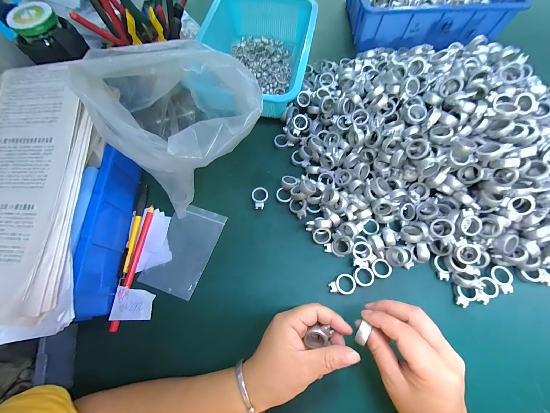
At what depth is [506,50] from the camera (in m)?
0.326

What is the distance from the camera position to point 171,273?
32.5 cm

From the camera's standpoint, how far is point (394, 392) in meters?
0.212

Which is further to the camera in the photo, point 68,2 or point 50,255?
point 68,2

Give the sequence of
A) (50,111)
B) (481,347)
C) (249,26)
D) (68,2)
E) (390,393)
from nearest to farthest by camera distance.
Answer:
(390,393) → (50,111) → (481,347) → (68,2) → (249,26)

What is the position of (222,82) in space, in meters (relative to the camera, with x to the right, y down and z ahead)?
(-0.065, -0.155, 0.289)

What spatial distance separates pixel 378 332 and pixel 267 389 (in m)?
0.120

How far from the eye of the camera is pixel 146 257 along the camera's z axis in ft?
1.099

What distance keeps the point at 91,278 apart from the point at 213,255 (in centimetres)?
15.9

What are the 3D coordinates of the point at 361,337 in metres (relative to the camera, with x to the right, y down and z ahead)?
(0.087, 0.133, 0.234)

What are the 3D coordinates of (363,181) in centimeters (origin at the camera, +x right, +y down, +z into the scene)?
(13.0, -3.7, 34.0)

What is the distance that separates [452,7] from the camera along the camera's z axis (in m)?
0.410

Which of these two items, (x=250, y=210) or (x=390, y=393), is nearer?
(x=390, y=393)

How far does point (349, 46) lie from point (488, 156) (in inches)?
14.72

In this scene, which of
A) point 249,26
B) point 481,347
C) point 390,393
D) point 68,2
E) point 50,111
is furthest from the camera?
point 249,26

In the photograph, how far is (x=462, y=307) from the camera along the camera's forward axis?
0.984ft

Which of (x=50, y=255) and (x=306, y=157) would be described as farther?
(x=306, y=157)

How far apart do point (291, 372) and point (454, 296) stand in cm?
24.3

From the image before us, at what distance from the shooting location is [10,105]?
0.270 meters

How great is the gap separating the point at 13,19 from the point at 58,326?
33.3 centimetres

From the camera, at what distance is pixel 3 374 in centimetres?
23.3

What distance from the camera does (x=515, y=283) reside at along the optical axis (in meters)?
0.309

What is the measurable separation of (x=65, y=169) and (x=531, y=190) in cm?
54.7
